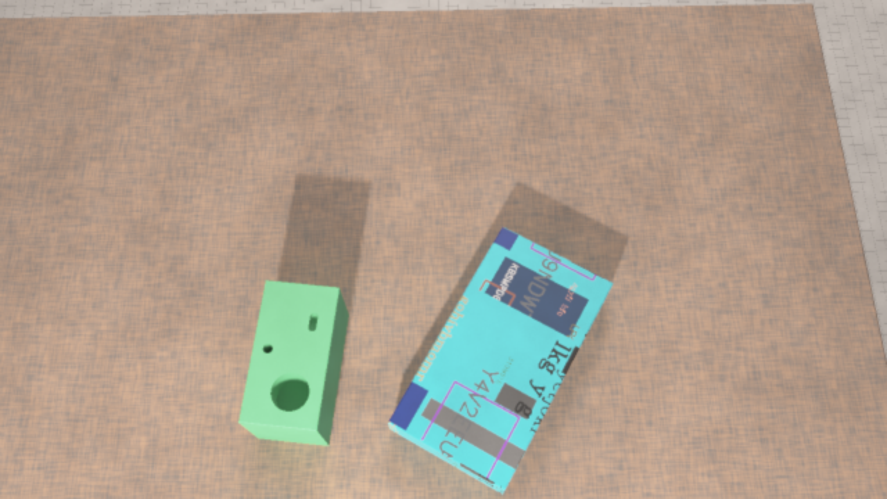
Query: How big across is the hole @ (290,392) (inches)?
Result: 1
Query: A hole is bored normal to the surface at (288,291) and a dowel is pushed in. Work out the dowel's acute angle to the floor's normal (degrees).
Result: 0
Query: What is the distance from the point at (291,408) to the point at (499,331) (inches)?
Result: 6
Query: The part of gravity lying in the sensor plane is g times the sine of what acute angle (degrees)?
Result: 21
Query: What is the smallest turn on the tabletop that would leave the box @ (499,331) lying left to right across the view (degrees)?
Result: 60
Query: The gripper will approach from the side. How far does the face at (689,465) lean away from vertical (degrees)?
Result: 90
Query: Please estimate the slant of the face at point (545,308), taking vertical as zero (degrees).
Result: 90
